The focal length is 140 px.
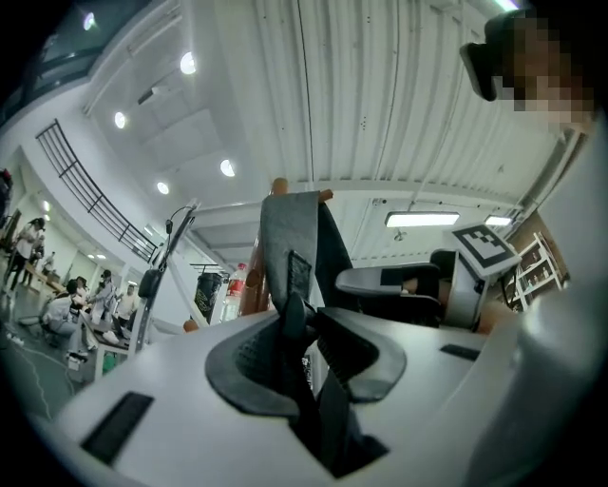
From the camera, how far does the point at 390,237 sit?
2.36m

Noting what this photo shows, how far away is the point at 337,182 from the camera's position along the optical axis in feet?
4.89

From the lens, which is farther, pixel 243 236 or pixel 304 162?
pixel 304 162

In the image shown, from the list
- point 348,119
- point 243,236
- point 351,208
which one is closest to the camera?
point 243,236

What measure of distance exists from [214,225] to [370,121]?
4.767 feet

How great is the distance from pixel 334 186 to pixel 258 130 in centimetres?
92.3

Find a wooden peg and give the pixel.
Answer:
(278, 185)

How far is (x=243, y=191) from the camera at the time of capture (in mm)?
1348

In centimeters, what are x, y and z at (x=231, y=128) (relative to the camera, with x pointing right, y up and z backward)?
(-53.2, 83.4, -83.3)

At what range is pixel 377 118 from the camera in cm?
94.1

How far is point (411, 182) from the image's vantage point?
1425mm

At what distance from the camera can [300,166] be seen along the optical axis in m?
1.38

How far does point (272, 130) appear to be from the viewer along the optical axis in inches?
42.07

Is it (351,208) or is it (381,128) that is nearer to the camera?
(381,128)

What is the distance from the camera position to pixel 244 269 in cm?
49.1

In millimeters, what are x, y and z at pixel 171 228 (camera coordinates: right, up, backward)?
(-533, 52, -460)

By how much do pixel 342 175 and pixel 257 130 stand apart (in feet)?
3.14

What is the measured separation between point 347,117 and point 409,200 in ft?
4.19
